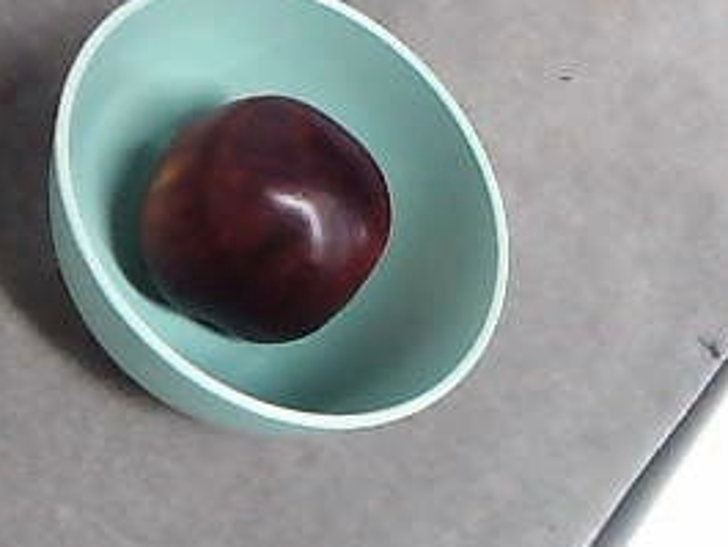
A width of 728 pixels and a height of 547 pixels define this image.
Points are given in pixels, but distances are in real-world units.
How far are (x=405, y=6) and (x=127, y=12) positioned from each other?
0.146 m

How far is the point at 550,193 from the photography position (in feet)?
1.395

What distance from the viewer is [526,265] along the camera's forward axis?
16.00 inches

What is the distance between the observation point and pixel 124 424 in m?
0.316

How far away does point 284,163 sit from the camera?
0.301m

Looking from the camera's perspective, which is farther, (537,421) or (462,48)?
(462,48)

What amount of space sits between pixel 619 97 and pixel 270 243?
0.205m

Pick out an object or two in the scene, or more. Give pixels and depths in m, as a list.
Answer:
- bowl (443, 185): 0.343 m
- plum (267, 218): 0.298 m

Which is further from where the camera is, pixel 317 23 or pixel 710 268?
pixel 710 268

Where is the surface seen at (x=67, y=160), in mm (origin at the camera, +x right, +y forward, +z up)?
(-65, 273, 25)

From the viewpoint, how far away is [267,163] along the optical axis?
300 millimetres

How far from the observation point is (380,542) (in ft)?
1.112

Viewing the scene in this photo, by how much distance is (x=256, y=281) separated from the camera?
30.3 centimetres

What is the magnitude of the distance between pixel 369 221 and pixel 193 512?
87 millimetres

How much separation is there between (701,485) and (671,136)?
0.132 m

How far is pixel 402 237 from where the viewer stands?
13.69 inches

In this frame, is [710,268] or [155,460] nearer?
[155,460]

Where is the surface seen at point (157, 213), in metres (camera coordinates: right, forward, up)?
(-0.051, 0.309, 0.015)
